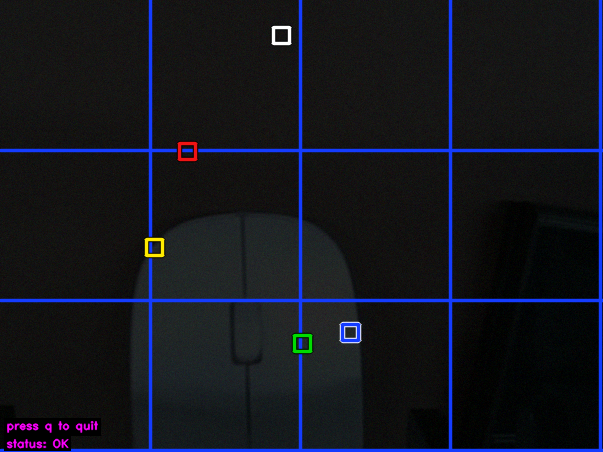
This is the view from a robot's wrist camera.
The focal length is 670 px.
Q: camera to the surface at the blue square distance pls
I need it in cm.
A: 16
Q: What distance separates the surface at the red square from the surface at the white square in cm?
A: 4
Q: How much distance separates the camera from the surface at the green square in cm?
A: 16
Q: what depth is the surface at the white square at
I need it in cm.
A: 17
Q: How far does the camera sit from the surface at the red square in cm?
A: 17
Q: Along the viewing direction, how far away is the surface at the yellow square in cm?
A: 16
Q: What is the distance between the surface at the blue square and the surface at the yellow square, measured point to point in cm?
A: 5
